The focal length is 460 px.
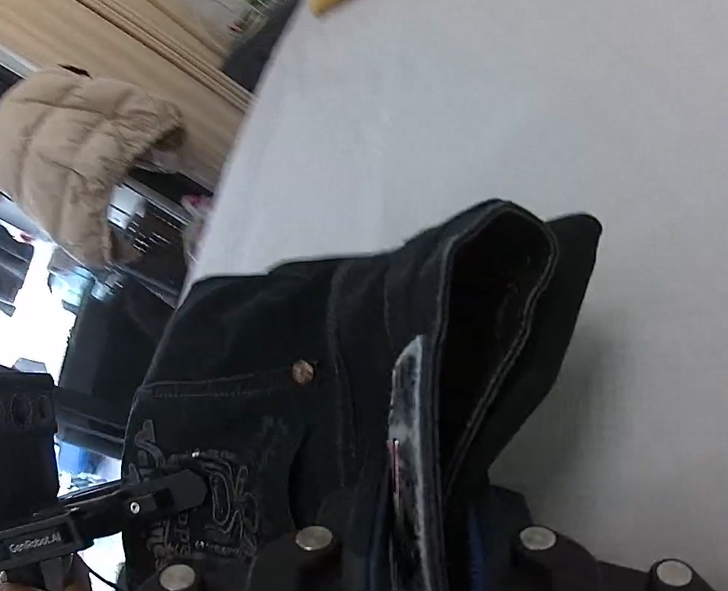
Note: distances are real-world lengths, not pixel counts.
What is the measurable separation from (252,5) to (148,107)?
0.738 metres

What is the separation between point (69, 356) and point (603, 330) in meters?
1.480

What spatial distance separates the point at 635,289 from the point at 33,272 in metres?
2.654

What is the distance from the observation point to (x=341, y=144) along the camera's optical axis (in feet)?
1.451

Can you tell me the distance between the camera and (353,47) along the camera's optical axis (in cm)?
56.7

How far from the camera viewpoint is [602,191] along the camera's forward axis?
0.732 feet

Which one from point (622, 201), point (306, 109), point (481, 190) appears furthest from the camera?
point (306, 109)

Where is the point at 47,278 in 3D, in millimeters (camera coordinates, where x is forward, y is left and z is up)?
(2023, 1716, 128)

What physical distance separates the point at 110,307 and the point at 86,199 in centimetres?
48.6

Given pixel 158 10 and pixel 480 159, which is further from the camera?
pixel 158 10

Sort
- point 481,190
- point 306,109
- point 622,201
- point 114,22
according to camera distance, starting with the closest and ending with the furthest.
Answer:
1. point 622,201
2. point 481,190
3. point 306,109
4. point 114,22

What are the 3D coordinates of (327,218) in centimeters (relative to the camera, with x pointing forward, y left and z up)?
(39.4, 3.2, 6.7)

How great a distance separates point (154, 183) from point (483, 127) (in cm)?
128.8

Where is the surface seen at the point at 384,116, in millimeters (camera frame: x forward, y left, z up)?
(414, -16, 172)

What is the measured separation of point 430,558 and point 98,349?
154.5 centimetres

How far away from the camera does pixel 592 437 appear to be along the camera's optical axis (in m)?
0.173

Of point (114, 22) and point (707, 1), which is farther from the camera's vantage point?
point (114, 22)

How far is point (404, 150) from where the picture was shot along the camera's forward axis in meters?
0.363

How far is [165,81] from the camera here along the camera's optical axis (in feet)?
4.533

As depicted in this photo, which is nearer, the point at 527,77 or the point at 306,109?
the point at 527,77

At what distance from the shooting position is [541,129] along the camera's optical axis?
273 millimetres

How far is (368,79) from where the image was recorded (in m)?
0.481

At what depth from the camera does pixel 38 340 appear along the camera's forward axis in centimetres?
211.0
